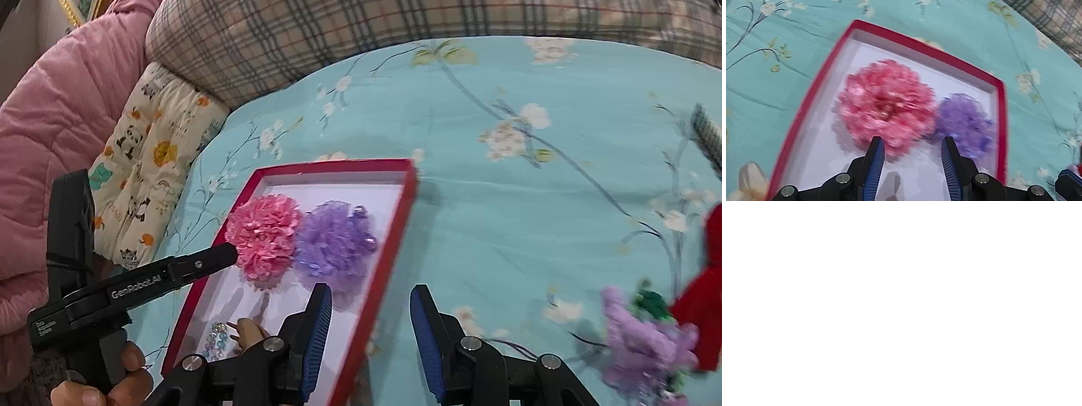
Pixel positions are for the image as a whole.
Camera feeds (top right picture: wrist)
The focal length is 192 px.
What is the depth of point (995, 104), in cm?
24.4
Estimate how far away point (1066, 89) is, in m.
0.330
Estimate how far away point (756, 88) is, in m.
0.156
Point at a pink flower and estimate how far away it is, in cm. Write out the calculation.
Pixel: (886, 106)
Edges: (856, 71), (915, 141)
Apparent size = √((915 - 856)² + (141 - 71)²) = 92 px
Actual size ≈ 7.9 cm
Distance = focal length × actual size / apparent size = 192 × 7.9 / 92 = 16.5 cm
